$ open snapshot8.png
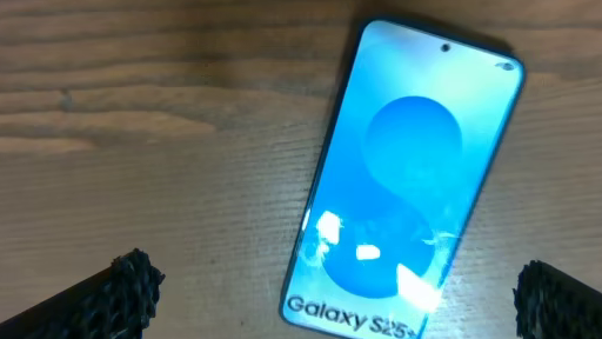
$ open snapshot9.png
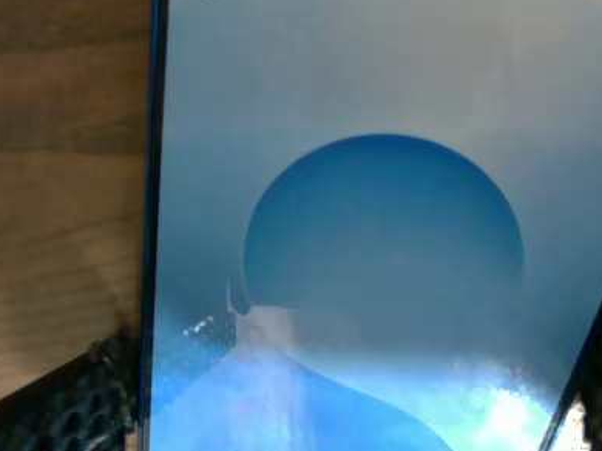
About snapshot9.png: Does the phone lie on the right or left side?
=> Right.
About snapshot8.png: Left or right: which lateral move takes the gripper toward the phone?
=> Right.
